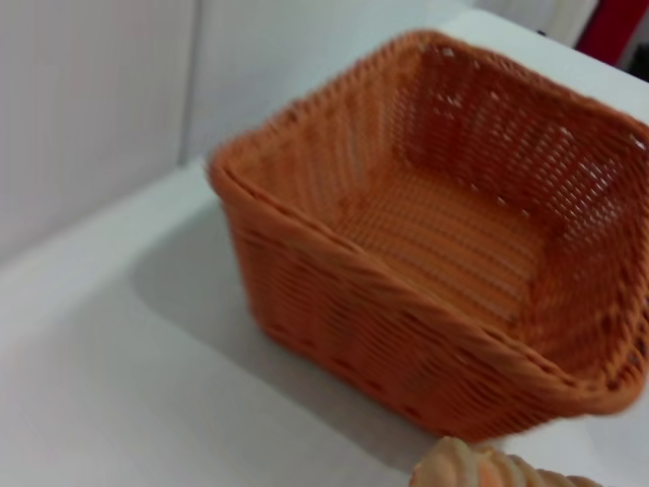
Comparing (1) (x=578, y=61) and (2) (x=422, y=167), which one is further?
(1) (x=578, y=61)

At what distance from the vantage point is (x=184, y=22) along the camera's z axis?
0.347 meters

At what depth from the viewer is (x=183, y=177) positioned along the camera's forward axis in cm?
41.2

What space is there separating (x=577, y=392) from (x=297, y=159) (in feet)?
0.621

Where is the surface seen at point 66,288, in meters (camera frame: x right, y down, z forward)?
(-0.129, 0.022, 0.319)

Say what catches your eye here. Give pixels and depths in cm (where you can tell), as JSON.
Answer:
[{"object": "orange basket", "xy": [436, 233], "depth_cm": 42.0}, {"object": "bread", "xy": [502, 472]}]

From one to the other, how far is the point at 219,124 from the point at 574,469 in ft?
0.997

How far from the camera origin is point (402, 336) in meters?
0.255

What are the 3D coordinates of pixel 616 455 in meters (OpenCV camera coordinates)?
(0.157, 0.110, 0.328)

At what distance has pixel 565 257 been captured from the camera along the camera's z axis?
15.90 inches

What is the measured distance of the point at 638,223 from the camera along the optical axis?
0.348 m

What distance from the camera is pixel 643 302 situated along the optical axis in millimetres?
280

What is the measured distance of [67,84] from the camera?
11.79 inches

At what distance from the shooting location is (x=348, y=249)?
24.3 centimetres

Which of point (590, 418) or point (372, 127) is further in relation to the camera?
point (372, 127)

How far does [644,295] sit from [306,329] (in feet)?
0.509

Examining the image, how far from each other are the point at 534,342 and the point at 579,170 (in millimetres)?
160

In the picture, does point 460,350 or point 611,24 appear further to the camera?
point 611,24
